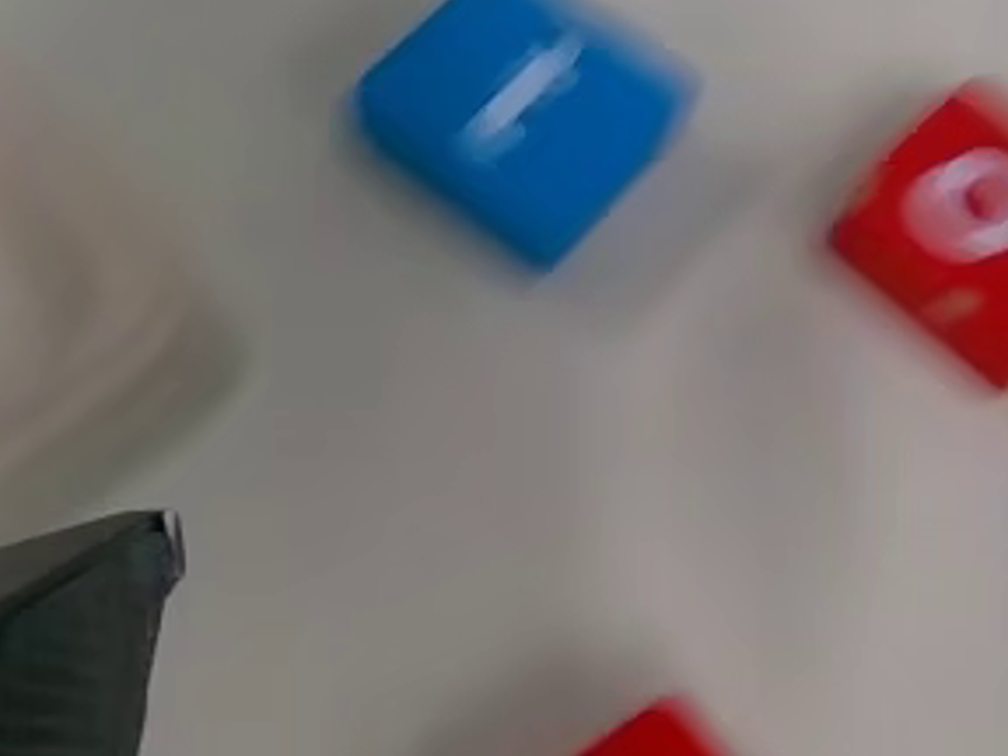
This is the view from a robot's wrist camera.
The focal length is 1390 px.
Input: The small blue square block seen at <519, 106>: how wide, in millimetres?
Output: about 33 mm
Input: Give me the range from the camera to the small blue square block seen at <519, 106>. Report lengths in millimetres.
Output: about 172 mm
